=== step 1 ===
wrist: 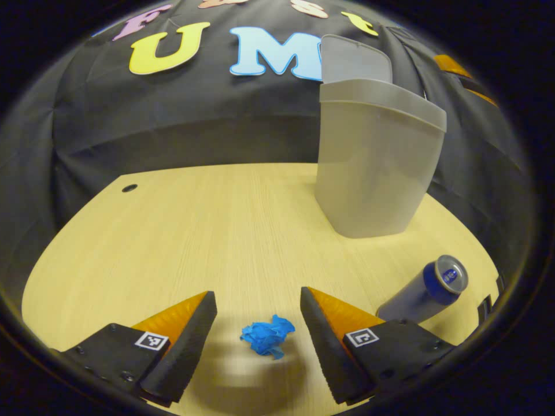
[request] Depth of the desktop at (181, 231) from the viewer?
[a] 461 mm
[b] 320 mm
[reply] b
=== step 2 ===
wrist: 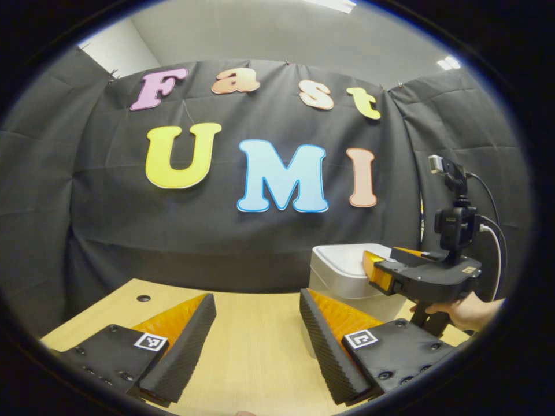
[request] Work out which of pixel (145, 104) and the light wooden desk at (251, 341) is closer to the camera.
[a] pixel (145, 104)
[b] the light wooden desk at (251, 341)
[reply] b
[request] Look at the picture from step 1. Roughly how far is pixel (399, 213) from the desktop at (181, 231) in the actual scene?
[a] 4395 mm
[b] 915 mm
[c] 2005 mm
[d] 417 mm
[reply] d
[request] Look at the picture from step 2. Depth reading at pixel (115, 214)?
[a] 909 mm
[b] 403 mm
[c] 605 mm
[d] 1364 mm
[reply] c
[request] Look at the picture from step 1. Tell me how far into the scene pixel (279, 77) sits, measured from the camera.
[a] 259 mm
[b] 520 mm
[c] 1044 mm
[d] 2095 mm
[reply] b
